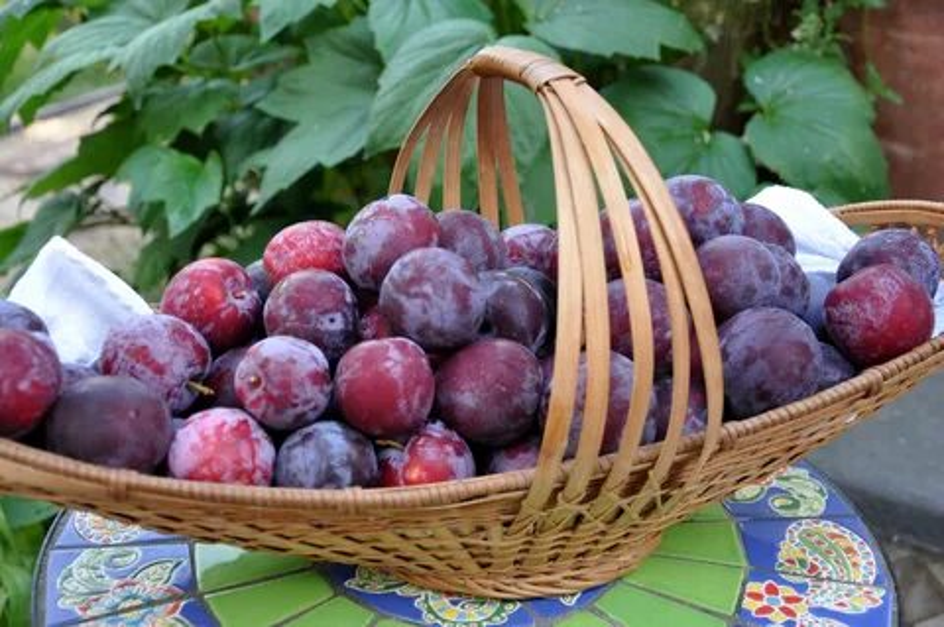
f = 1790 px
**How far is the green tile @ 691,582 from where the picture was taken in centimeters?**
78.4 centimetres

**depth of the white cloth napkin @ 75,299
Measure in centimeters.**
76.7 centimetres

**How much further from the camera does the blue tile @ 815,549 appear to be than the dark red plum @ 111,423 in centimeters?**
15.0 centimetres

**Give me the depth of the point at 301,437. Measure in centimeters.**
68.9 centimetres

